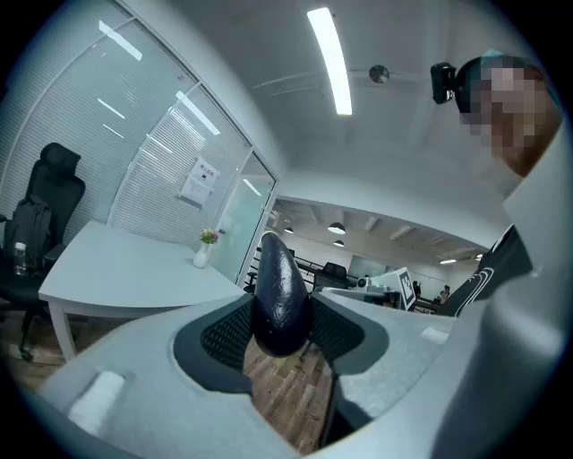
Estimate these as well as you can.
**is the spot at (393, 193) closer than 100 centimeters to the camera**
no

**How much distance separates the camera from the spot at (320, 116)?**
223 centimeters

**the depth at the spot at (173, 200)?**
115 centimeters

**In this picture, how far from the camera is the spot at (363, 142)?**
243 centimeters

**I need to know: is the spot at (319, 149) over 500 centimeters from the camera?**
no

**How far does the spot at (349, 168) lie from the point of view of this shot?**
238 centimeters

**What's the distance from my viewpoint to the spot at (194, 148)?**
120 centimeters

**I'd like to know the distance between the spot at (320, 116) and the spot at (173, 200).**
292 centimeters

